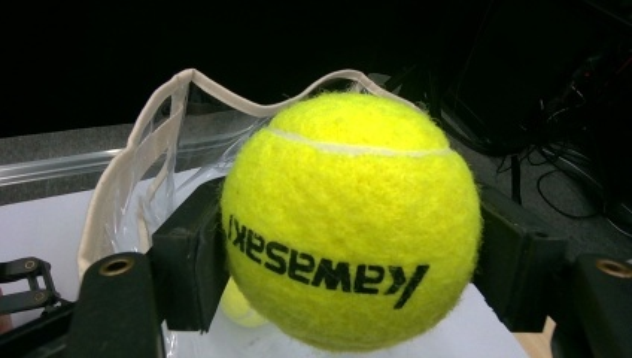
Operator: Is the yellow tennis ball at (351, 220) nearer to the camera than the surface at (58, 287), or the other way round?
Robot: The yellow tennis ball at (351, 220), I think.
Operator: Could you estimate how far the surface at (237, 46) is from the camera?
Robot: That's 119.1cm.
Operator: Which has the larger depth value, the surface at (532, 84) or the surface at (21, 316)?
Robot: The more distant is the surface at (532, 84).
